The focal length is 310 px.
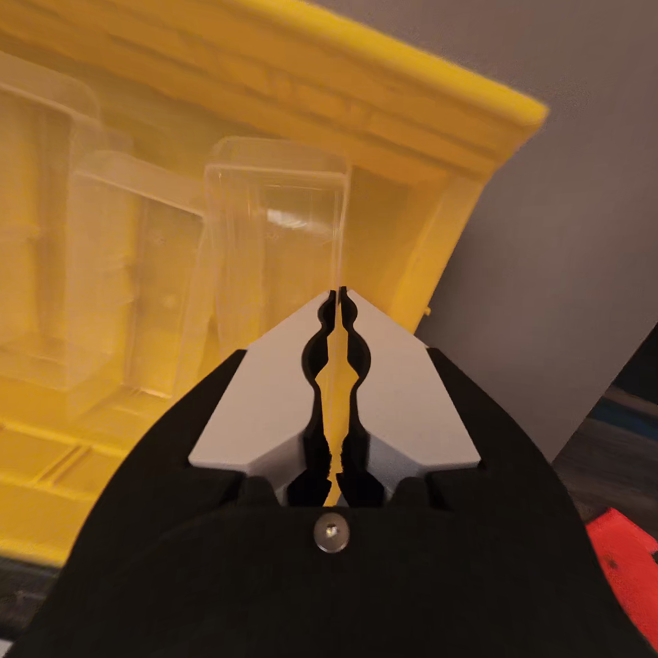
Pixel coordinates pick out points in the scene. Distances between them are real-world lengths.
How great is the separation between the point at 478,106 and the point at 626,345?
8.38 inches

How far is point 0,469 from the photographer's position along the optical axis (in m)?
0.16

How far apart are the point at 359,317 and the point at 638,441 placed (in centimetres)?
156.5

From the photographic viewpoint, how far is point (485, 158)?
3.81 inches

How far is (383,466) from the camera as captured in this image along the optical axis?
0.230ft

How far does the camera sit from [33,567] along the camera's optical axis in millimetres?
1528

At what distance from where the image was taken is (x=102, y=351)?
0.21 meters

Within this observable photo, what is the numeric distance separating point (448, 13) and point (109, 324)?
0.830 ft

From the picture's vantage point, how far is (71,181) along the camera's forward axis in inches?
6.53

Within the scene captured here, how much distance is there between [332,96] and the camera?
0.09 meters

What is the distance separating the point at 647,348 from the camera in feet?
0.99

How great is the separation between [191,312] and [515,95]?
0.19 m

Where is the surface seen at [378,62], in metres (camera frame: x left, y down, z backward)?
(-0.012, -0.061, -0.067)

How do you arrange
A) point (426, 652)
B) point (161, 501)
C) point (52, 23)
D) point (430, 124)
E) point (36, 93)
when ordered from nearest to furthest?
point (426, 652), point (161, 501), point (430, 124), point (52, 23), point (36, 93)

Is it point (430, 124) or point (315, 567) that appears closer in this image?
point (315, 567)

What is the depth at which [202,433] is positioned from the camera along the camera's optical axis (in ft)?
0.24

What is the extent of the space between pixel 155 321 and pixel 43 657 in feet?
0.61

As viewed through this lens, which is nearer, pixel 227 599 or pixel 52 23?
pixel 227 599

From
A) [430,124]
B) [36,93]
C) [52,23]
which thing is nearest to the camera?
[430,124]

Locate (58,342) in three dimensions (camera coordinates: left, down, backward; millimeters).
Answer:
(176, 8, -208)

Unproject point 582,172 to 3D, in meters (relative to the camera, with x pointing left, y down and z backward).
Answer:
(-0.138, -0.086, -0.158)

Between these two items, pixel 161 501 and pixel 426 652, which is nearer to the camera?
pixel 426 652

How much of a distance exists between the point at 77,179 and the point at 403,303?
18.2 centimetres
